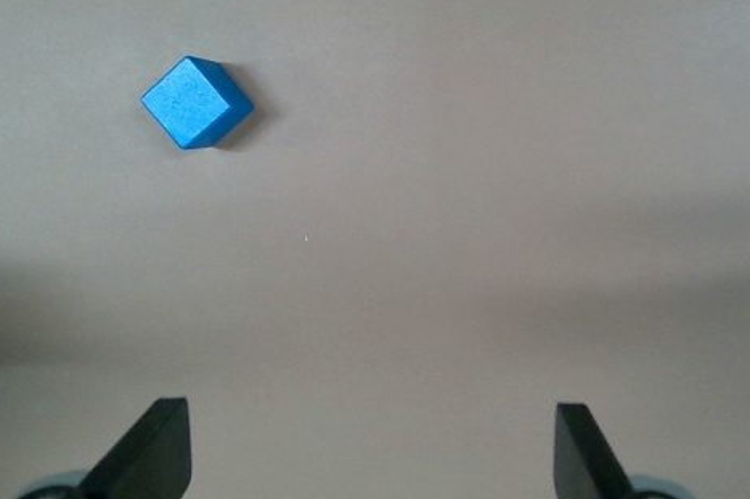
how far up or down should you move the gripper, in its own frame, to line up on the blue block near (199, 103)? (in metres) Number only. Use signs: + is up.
0.090
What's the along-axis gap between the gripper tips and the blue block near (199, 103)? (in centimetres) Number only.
28.5
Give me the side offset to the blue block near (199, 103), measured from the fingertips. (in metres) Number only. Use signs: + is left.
0.141
